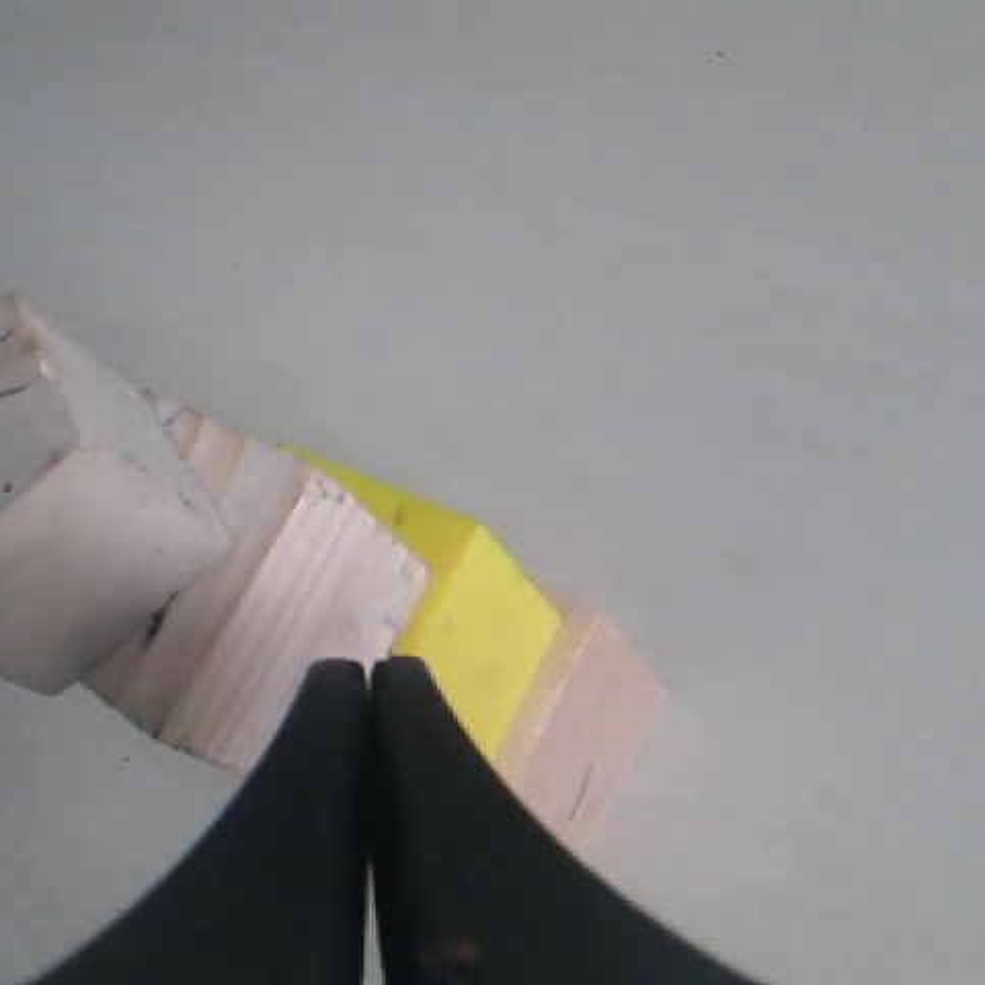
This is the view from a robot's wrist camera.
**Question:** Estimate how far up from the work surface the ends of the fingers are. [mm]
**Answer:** 209

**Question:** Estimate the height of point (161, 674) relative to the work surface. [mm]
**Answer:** 188

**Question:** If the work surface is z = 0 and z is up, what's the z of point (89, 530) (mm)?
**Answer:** 214

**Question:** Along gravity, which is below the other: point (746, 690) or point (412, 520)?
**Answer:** point (746, 690)

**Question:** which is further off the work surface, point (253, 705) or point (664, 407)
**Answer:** point (253, 705)

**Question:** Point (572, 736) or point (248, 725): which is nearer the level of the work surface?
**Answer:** point (572, 736)

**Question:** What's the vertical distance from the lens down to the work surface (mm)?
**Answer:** 319

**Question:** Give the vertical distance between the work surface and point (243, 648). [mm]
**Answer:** 181

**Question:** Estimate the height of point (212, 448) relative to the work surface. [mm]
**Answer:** 189

